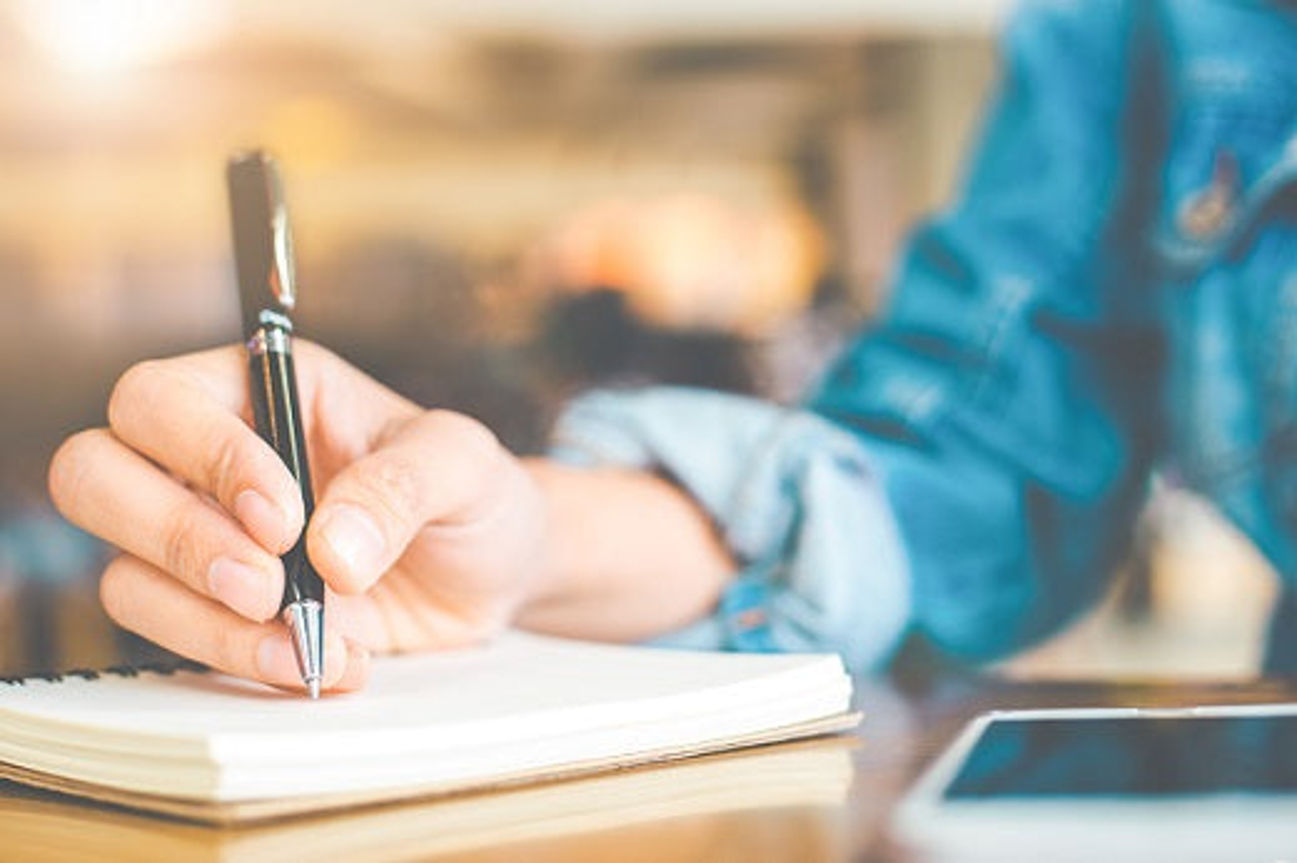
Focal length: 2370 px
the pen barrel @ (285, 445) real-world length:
66 mm
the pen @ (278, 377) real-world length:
134 mm
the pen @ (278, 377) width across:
10 mm
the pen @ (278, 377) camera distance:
573 mm
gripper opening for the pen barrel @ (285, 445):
8 mm
